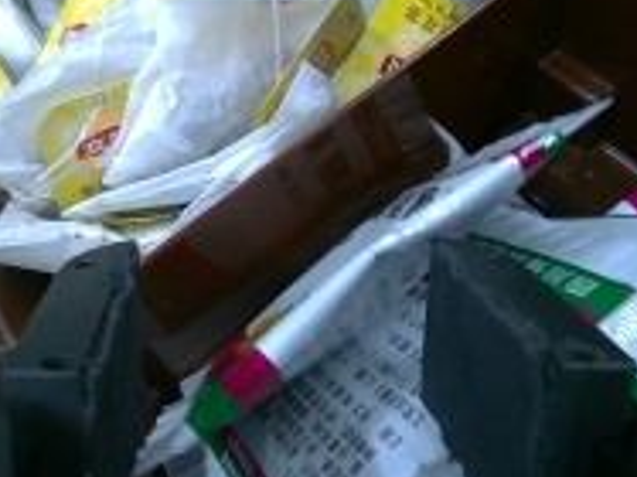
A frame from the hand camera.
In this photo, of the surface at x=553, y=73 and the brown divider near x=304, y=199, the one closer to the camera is the brown divider near x=304, y=199.
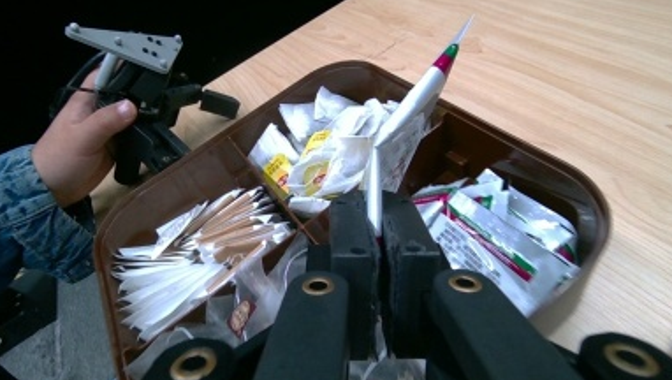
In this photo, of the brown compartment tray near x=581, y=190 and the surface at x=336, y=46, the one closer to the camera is the brown compartment tray near x=581, y=190.
